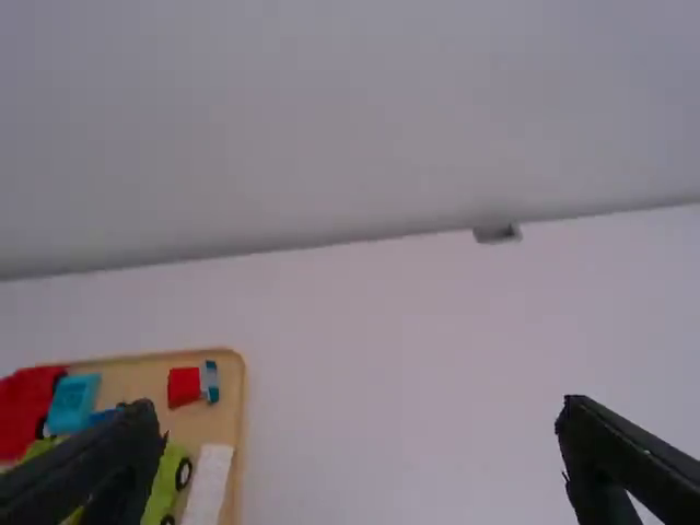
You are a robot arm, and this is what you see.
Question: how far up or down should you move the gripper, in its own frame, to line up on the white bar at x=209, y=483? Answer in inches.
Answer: Move the gripper 11.1 inches down.

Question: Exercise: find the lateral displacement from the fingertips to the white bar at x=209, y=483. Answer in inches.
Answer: Around 5.5 inches to the left.

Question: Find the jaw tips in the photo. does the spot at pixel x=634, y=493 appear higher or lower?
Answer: In the photo, the spot at pixel x=634, y=493 appears lower than the jaw tips.

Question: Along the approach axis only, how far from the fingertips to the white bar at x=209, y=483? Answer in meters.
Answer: 0.195 meters.

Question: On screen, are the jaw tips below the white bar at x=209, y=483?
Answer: No.

